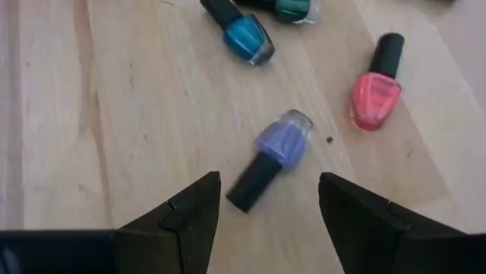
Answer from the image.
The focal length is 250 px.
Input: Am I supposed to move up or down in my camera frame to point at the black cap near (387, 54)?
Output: up
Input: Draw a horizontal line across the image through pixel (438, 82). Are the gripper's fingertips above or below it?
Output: below
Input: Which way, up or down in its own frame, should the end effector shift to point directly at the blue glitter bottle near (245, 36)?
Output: up
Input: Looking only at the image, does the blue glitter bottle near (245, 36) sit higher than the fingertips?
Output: yes
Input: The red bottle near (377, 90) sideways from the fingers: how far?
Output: 6.6 cm right
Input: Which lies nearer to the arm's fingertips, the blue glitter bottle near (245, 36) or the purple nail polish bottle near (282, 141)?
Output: the purple nail polish bottle
